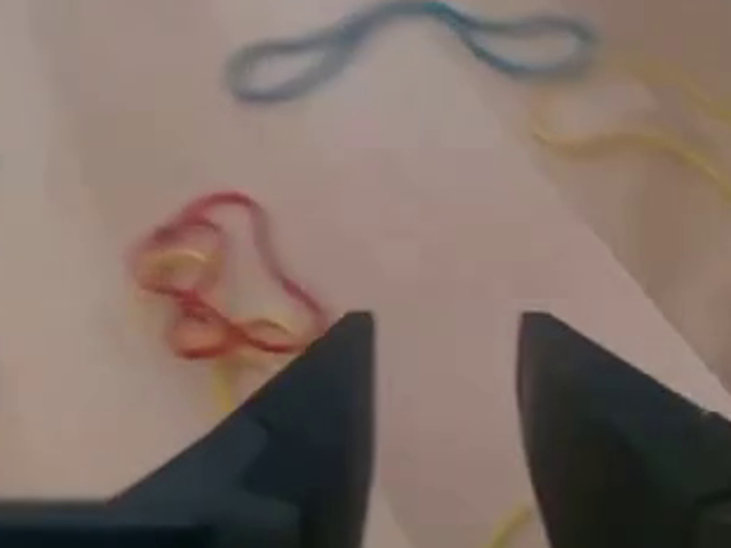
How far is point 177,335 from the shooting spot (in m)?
0.25

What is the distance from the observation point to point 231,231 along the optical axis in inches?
10.45

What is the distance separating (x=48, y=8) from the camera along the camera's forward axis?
0.35 metres

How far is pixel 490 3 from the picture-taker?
28.8 cm

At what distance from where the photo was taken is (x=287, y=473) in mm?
63

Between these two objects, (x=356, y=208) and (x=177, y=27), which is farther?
(x=177, y=27)

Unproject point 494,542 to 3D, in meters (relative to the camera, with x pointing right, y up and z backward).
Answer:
(0.033, -0.068, -0.197)

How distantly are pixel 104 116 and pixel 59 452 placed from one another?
0.14 meters

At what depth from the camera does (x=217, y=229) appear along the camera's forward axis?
0.27 metres

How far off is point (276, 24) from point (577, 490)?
264 millimetres

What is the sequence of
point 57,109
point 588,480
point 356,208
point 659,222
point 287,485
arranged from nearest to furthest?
point 287,485 → point 588,480 → point 659,222 → point 356,208 → point 57,109

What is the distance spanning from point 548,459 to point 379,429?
0.409ft

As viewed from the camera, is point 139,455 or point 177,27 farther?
point 177,27

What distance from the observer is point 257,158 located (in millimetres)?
279

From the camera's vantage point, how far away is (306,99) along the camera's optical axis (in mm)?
287

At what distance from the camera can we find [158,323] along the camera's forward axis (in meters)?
0.25

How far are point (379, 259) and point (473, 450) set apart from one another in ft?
0.22

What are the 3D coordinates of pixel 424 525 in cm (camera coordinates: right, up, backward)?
(1.5, -6.6, -20.4)

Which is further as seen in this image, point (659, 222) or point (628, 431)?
point (659, 222)

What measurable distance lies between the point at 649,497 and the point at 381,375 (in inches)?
6.22

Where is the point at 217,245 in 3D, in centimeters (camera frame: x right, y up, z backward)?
(-5.1, 1.0, -26.4)

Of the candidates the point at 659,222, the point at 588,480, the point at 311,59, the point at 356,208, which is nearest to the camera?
the point at 588,480

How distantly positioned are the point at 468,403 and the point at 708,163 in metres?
0.11
